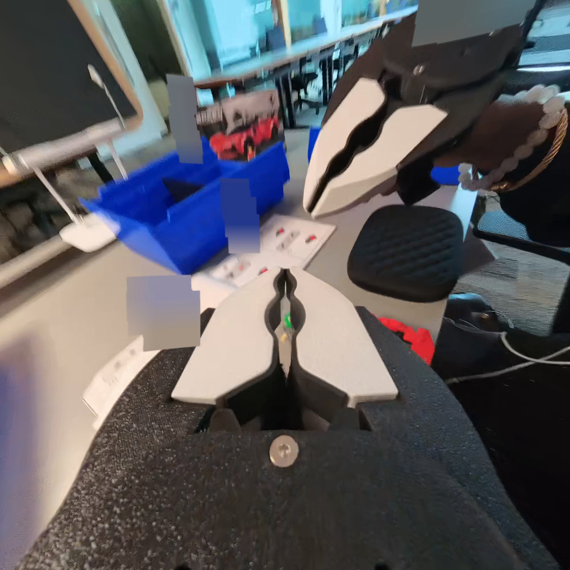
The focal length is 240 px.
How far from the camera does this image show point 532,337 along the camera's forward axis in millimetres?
251

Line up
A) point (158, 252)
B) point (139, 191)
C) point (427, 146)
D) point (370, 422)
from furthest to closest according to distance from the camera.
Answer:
point (139, 191) → point (158, 252) → point (427, 146) → point (370, 422)

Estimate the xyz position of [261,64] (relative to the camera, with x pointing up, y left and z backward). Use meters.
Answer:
(1.994, 0.211, -2.161)

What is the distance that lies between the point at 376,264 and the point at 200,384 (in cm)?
27.0

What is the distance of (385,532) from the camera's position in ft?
0.130

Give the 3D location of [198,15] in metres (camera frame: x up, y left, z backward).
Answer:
(4.721, 1.513, -4.195)

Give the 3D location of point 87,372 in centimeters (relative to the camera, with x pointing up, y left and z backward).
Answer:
(-10.3, 23.2, -28.1)

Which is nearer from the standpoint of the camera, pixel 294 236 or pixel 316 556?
pixel 316 556

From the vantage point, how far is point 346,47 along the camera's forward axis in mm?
3358

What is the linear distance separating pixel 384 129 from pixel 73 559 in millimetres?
199

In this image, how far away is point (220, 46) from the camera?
441.9 cm

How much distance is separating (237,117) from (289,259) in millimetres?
490

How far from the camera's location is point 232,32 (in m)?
4.394

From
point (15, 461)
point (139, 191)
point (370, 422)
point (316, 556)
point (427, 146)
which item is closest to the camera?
point (316, 556)

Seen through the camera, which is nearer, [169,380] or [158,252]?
[169,380]

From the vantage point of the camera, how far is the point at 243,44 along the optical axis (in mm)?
4569

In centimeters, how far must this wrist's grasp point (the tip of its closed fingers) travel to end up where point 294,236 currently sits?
26.2

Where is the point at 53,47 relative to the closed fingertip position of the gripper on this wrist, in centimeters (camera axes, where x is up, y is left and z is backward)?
(40.6, 40.3, -27.2)

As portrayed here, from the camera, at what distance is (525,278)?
1.073m

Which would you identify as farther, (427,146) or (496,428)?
(496,428)

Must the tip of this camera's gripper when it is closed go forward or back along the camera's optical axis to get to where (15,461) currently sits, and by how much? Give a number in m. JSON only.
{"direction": "forward", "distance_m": 0.081}

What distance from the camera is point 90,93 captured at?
1.507ft

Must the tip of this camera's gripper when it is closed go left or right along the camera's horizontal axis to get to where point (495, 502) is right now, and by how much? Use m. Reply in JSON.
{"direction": "right", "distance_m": 0.040}

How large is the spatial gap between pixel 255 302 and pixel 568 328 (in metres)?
0.607

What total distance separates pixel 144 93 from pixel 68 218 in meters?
2.970

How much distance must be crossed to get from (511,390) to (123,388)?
1.216ft

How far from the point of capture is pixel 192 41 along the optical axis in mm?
4298
